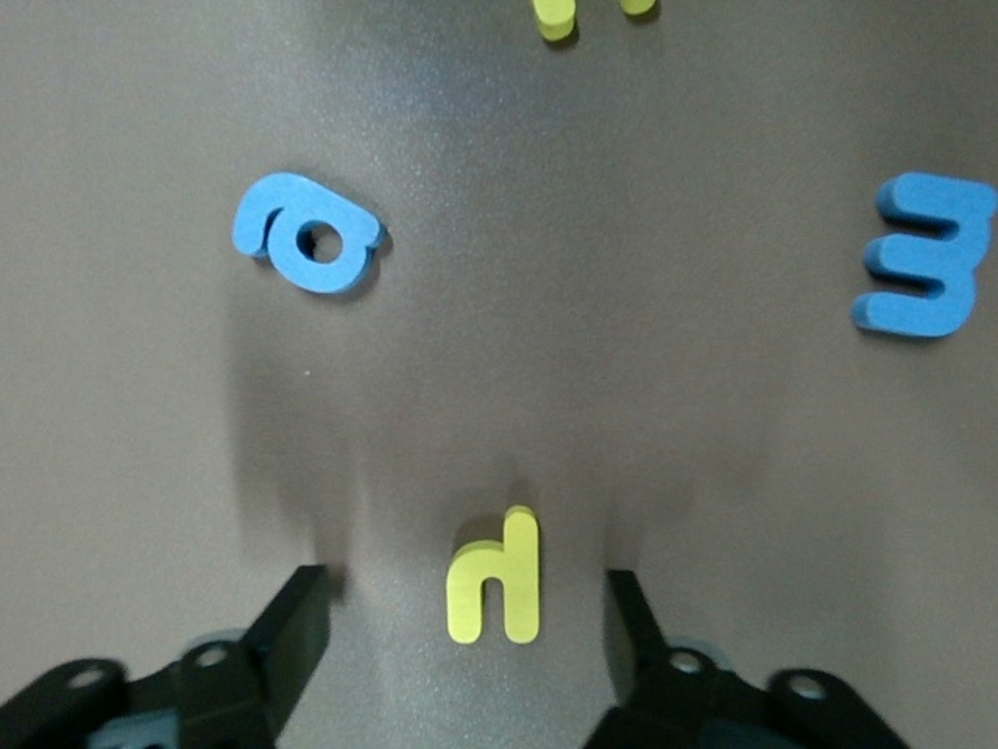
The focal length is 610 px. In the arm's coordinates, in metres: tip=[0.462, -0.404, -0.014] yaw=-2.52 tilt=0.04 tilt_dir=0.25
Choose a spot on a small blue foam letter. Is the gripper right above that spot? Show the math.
Small blue foam letter: at (951, 206)
Spot straight below the gripper: (465, 609)
Offset right in the image: about 0.117 m
Offset up in the image: about 0.101 m
Image right, in the arm's axes = (cos(yaw), sin(yaw)) = (cos(-2.52), sin(-2.52)) = (-0.813, -0.582)
Image up, in the arm's axes = (-sin(yaw), cos(yaw)) = (0.582, -0.813)
Move = offset right * image right + offset up * image up = 0.117 * (-0.813, -0.582) + 0.101 * (0.582, -0.813) = (-0.036, -0.150) m
New position = tip + move = (0.462, -0.404) + (-0.036, -0.150) = (0.426, -0.554) m
Length of the move = sqrt((-0.036)^2 + (-0.150)^2) = 0.154 m
Lined up (within 0.02 m)? 0.154 >= 0.02, so no
